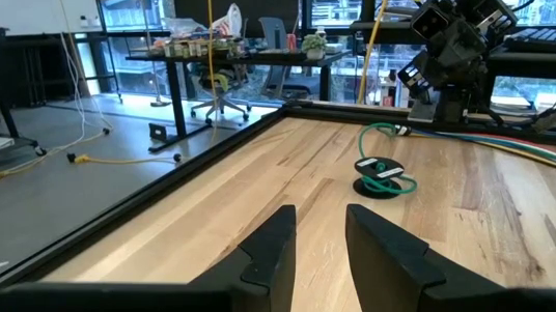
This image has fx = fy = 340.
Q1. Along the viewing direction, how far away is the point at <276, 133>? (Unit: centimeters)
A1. approximately 71.9 cm

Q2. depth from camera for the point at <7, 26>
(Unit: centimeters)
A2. approximately 336.7 cm

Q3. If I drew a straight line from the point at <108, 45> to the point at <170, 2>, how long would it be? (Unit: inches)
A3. approximately 54.6 in

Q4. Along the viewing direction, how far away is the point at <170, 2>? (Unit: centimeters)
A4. approximately 391.8 cm

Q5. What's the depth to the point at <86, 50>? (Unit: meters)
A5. approximately 4.569 m

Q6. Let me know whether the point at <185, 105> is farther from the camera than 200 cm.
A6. yes

